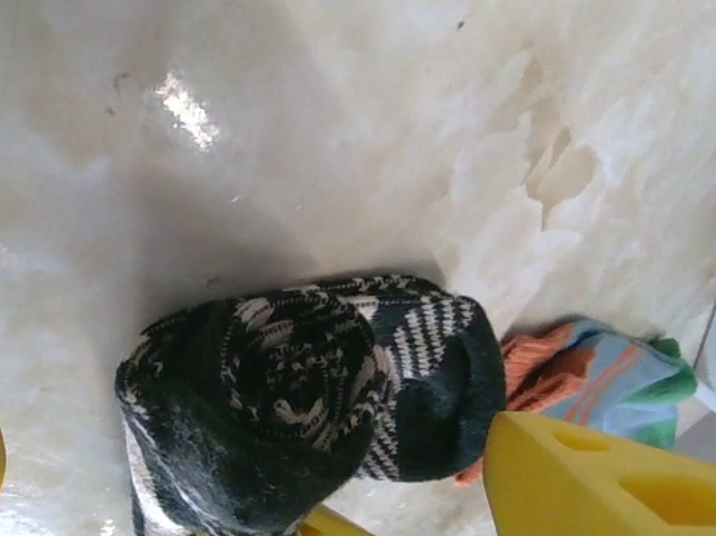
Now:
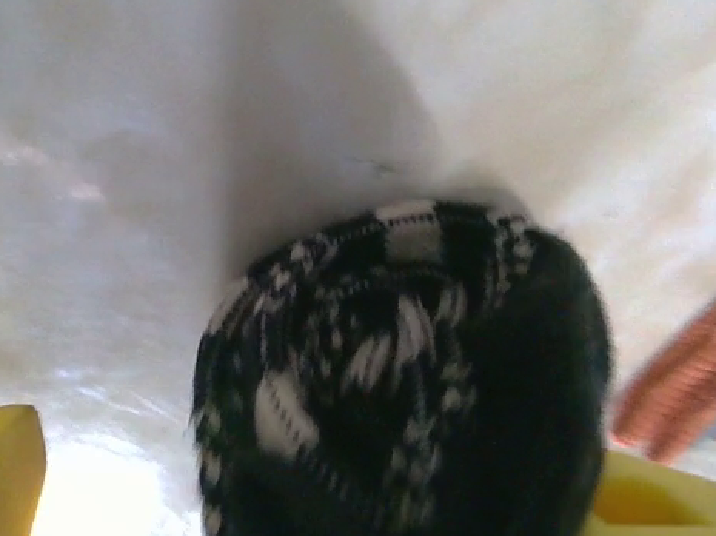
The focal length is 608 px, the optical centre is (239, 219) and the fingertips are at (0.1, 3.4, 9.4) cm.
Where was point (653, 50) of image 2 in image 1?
[388, 198]
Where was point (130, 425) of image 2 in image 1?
[36, 473]
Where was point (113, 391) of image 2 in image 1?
[24, 446]
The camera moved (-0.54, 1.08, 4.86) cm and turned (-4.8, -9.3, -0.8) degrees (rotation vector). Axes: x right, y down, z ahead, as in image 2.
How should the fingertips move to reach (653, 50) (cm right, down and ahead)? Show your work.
Match in image 1: (388, 198)
Lens distortion: small
Without the rotation = (388, 198) rotated by (4.8, 9.3, 0.8) degrees = (500, 147)
Parallax in x = 500 - 653 = -153 px
Pixels from centre = 500 - 239 = 261 px
Depth = (focal length * move right - pixels from centre * move ahead) / parallax = (608 * (-0.54) - 261 * 4.86) / (-153) = (-328.32 - 1268.46) / (-153) = -1596.78 / (-153) = 10.4 cm
Right of the camera: about 7.2 cm
Down from the camera: about -3.0 cm
From the fingertips = (right, down, depth) - fingertips = (7.2, -3.0, 10.4) - (0.1, 3.4, 9.4) = (7.1, -6.4, 1.0) cm
Between the fingers? no
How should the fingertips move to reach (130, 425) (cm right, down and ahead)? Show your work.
Match in image 1: (36, 473)
Lens distortion: small
Without the rotation = (36, 473) rotated by (4.8, 9.3, 0.8) degrees = (142, 405)
Parallax in y = 405 - 425 = -20 px
Pixels from centre = 405 - 219 = 186 px
Depth = (focal length * move down - pixels from centre * move ahead) / parallax = (608 * 1.08 - 186 * 4.86) / (-20) = (656.64 - 903.96) / (-20) = -247.32 / (-20) = 12.4 cm
Right of the camera = (x - centre x) * depth / focal length = (130 - 239) * 12.4 / 608 = -2.2 cm
Down from the camera = (y - centre y) * depth / focal length = (425 - 219) * 12.4 / 608 = 4.2 cm
From the fingertips = (right, down, depth) - fingertips = (-2.2, 4.2, 12.4) - (0.1, 3.4, 9.4) = (-2.3, 0.8, 3.0) cm
Between the fingers? no
